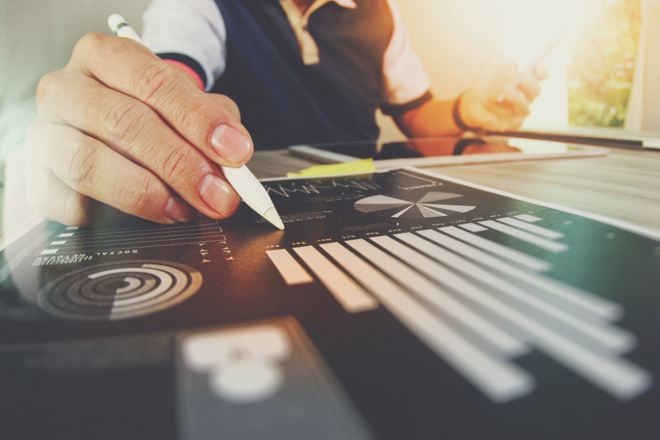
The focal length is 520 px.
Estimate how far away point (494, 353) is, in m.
0.14
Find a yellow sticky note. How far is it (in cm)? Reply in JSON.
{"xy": [336, 169], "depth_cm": 35.1}
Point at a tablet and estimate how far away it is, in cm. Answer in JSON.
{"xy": [445, 152], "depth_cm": 40.8}
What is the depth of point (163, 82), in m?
0.26
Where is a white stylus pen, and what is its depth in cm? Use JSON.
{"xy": [232, 174], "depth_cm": 24.4}
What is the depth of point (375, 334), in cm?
14.8
